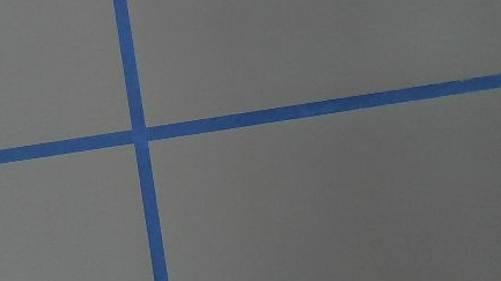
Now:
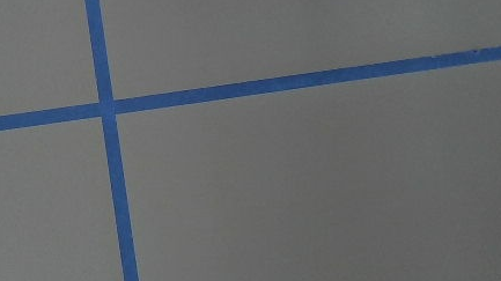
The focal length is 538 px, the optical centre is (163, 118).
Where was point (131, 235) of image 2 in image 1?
[164, 258]
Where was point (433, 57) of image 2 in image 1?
[462, 81]
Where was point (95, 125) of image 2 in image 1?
[128, 152]
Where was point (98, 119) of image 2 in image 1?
[132, 146]
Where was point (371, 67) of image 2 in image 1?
[400, 92]
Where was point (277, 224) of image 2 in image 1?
[307, 248]
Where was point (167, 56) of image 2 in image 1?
[196, 84]
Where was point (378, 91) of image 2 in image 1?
[407, 116]
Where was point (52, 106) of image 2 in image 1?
[87, 134]
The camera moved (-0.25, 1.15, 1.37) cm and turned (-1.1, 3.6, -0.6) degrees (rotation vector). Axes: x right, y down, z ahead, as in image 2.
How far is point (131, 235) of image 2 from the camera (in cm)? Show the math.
Same point in image 1: (164, 258)
Lens distortion: small
Without the rotation = (164, 258) rotated by (1.1, -3.6, 0.6) degrees = (129, 247)
Disparity in y = 247 - 235 = 12 px
Pixels from centre = 247 - 118 = 129 px
Depth = (focal length · move down - pixels from centre · move ahead) / disparity = (538 · 1.15 - 129 · 1.37) / 12 = (618.7 - 176.73) / 12 = 441.97 / 12 = 36.8 cm
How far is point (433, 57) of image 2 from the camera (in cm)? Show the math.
Same point in image 1: (462, 81)
Lens distortion: small
Without the rotation = (462, 81) rotated by (1.1, -3.6, 0.6) degrees = (420, 75)
Disparity in y = 75 - 57 = 18 px
Pixels from centre = 75 - 118 = -43 px
Depth = (focal length · move down - pixels from centre · move ahead) / disparity = (538 · 1.15 - (-43) · 1.37) / 18 = (618.7 - (-58.91)) / 18 = 677.61 / 18 = 37.6 cm
